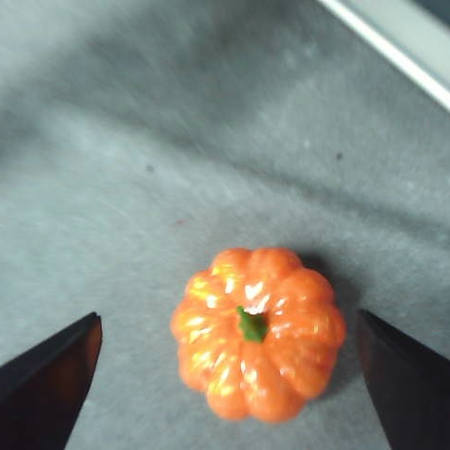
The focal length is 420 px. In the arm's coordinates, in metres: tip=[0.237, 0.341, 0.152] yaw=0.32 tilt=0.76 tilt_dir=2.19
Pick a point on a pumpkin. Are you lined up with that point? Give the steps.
Pumpkin: at (259, 333)
Spot straight below the gripper: (263, 339)
Gap right in the picture ~ -0.001 m
Gap up in the picture ~ 0.003 m
Picture right, in the arm's axes = (cos(yaw), sin(yaw)) = (cos(0.32), sin(0.32)) = (0.949, 0.315)
Picture up, in the arm's axes = (-sin(yaw), cos(yaw)) = (-0.315, 0.949)
Move = gap right * picture right + gap up * picture up = -0.001 * (0.949, 0.315) + 0.003 * (-0.315, 0.949) = (-0.002, 0.003) m
Goal = tip + move = (0.237, 0.341) + (-0.002, 0.003) = (0.235, 0.344) m
Distance to move = sqrt((-0.002)**2 + 0.003**2) = 0.004 m
Lined up (within 0.02 m)? 0.004 < 0.02, so yes
